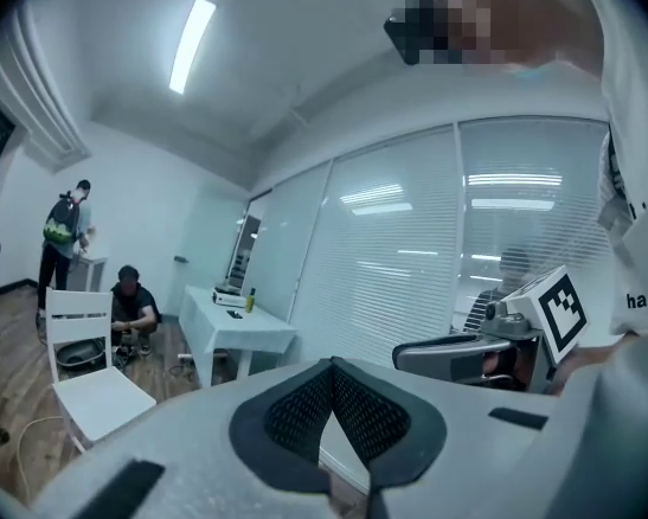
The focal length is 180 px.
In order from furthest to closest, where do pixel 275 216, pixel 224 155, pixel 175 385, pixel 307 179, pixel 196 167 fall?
pixel 224 155, pixel 196 167, pixel 275 216, pixel 307 179, pixel 175 385

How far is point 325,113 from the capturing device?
2047mm

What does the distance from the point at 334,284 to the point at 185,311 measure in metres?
1.326

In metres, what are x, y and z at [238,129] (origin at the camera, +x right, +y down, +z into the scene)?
(-1.464, -2.274, 2.592)

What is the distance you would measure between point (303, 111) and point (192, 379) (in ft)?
11.289

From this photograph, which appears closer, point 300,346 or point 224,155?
point 300,346

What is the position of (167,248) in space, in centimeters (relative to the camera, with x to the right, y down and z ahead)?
(-222.8, -19.5, 208.6)

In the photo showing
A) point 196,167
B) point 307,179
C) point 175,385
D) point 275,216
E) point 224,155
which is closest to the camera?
point 175,385

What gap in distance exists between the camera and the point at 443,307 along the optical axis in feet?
2.313

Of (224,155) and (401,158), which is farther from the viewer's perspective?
(224,155)

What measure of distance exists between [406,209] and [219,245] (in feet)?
8.898

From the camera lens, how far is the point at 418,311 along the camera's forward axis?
0.778 metres

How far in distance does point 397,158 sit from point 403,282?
2.859 ft

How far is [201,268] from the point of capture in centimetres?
245.0

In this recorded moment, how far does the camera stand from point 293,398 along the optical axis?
67 millimetres

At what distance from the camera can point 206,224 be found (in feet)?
8.115

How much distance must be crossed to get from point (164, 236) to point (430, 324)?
10.229ft

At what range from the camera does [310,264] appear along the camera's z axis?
4.529 ft

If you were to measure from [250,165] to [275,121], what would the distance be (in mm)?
934

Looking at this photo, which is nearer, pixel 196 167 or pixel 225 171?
pixel 196 167

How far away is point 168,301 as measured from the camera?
2.105 m

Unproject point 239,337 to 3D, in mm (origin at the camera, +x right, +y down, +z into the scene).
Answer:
(-477, 434, 901)

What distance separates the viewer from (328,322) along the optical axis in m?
1.111
